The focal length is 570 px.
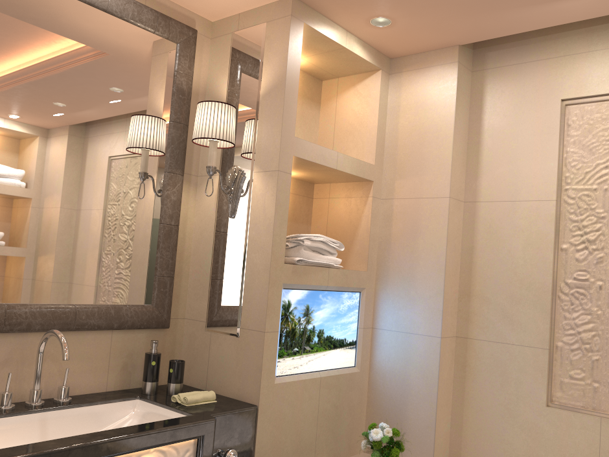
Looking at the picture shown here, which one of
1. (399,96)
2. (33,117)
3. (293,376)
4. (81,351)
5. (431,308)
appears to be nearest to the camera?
(33,117)

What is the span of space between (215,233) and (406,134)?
1.06m

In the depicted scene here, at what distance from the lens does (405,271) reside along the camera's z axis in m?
2.73

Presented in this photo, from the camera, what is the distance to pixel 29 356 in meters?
2.04

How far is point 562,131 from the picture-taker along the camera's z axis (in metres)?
2.50

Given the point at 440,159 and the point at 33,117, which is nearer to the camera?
the point at 33,117

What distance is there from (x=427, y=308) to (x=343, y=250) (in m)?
0.51

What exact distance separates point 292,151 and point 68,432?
133 centimetres

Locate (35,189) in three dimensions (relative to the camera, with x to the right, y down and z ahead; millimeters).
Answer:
(-943, -136, 2036)

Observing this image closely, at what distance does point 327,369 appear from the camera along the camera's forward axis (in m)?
2.58

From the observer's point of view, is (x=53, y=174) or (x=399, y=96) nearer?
(x=53, y=174)

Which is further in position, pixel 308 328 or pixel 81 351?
pixel 308 328

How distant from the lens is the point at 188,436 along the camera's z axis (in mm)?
1895

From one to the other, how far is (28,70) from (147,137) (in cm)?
51

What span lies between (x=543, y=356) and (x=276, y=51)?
1.70 meters

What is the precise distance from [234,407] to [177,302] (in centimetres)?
59

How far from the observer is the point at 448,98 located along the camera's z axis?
269 centimetres

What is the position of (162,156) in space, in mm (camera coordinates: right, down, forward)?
(-600, -303, 2438)

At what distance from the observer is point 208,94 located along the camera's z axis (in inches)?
103

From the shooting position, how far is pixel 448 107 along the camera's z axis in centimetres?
269

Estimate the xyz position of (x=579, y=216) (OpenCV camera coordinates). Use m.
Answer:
(1.17, -0.05, 2.43)

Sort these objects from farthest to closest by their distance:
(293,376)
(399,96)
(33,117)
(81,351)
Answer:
(399,96) > (293,376) > (81,351) > (33,117)

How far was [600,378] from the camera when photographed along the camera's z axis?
2304mm
